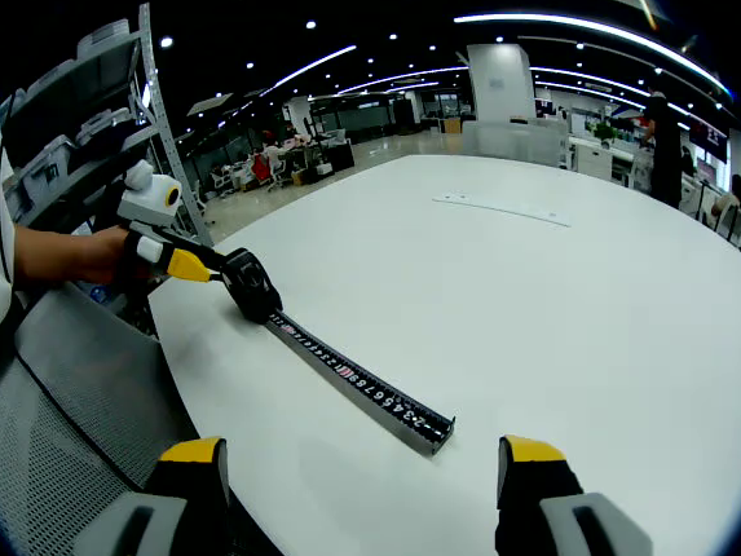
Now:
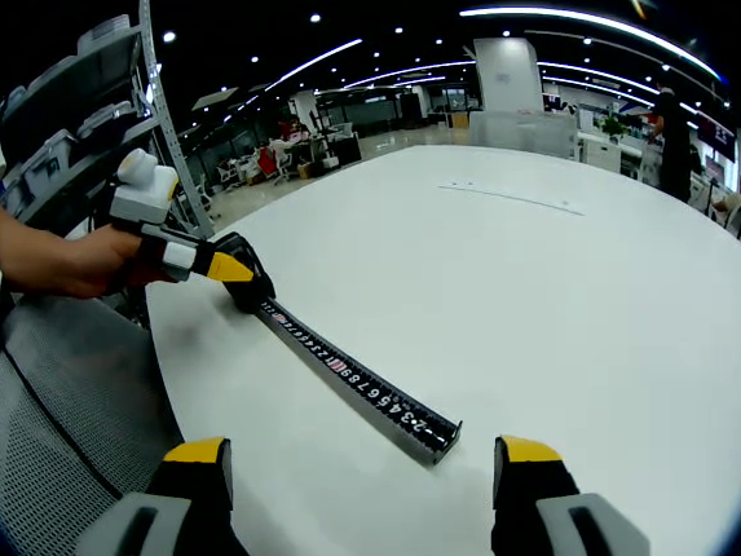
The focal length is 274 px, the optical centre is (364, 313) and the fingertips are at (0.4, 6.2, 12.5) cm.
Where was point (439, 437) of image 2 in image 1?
[436, 431]
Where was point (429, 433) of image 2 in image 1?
[427, 428]
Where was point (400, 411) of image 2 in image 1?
[402, 410]
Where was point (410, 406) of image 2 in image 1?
[411, 406]
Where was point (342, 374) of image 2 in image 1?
[350, 379]
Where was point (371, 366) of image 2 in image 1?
[376, 372]
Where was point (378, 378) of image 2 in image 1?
[382, 382]
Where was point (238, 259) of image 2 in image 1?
[248, 274]
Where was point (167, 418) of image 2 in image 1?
[182, 421]
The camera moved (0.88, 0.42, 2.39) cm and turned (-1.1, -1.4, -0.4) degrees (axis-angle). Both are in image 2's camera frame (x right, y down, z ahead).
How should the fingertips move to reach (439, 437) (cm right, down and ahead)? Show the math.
Same point in image 1: (436, 431)
Lens distortion: large, but it has little effect on this depth
Without the rotation = (436, 431) rotated by (1.1, 1.4, 0.4) degrees = (442, 426)
Shift in y = 426 - 437 = -11 px
Pixels from centre = 426 - 313 = 113 px
Depth = (focal length * move down - pixels from centre * move ahead) / shift = (274 * 0.42 - 113 * 2.39) / (-11) = (115.08 - 270.07) / (-11) = -154.99 / (-11) = 14.1 cm
Right of the camera: about 4.3 cm
Down from the camera: about 7.1 cm
From the fingertips = (right, down, depth) - fingertips = (4.3, 7.1, 14.1) - (0.4, 6.2, 12.5) = (3.9, 0.9, 1.6) cm
Between the fingers? no
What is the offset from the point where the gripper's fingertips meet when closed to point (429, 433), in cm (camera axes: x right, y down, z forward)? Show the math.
Same point in image 1: (427, 428)
Lens distortion: small
Without the rotation = (427, 428) rotated by (1.1, 1.4, 0.4) degrees = (433, 423)
Shift in y = 423 - 433 = -10 px
Pixels from centre = 423 - 313 = 110 px
Depth = (focal length * move down - pixels from centre * move ahead) / shift = (274 * 0.42 - 110 * 2.39) / (-10) = (115.08 - 262.9) / (-10) = -147.82 / (-10) = 14.8 cm
Right of the camera: about 3.8 cm
Down from the camera: about 7.1 cm
From the fingertips = (right, down, depth) - fingertips = (3.8, 7.1, 14.8) - (0.4, 6.2, 12.5) = (3.4, 0.9, 2.3) cm
Between the fingers? no
